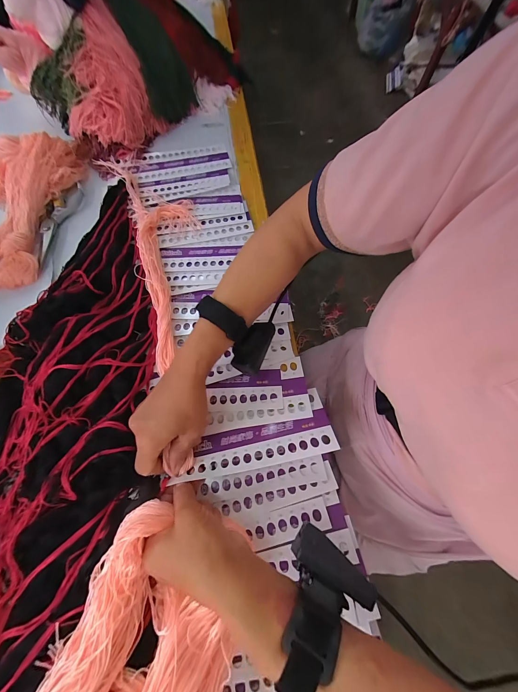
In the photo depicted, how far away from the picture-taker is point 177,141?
1.866ft

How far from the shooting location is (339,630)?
0.211 m

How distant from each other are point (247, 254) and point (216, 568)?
0.291 meters

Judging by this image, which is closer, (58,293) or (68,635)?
(68,635)

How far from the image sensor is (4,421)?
1.091ft

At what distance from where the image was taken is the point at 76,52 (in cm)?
47.8

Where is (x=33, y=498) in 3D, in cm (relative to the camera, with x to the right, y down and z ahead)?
(-24.3, 16.1, 29.5)

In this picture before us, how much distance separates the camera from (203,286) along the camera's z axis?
42.6 cm

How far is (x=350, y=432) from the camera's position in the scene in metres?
0.376

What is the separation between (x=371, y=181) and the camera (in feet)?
0.723

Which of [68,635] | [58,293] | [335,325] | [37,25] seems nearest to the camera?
[68,635]

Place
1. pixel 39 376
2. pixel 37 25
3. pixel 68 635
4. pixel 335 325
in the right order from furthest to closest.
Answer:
1. pixel 335 325
2. pixel 37 25
3. pixel 39 376
4. pixel 68 635

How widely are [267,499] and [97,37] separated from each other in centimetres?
85.3

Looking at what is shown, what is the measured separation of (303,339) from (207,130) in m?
0.777

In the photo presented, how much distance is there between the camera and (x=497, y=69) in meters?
0.144

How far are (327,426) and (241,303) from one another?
0.180 metres

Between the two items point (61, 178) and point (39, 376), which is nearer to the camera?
point (39, 376)

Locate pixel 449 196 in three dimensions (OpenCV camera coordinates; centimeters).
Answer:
(13.5, -10.7, 18.6)

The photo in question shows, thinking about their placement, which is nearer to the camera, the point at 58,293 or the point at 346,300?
the point at 58,293

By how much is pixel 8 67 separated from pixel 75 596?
3.008 ft

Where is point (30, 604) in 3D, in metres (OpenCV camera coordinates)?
(-0.221, 0.247, 0.272)

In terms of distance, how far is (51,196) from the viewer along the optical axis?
48.0cm

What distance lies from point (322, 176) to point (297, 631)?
37.6 cm
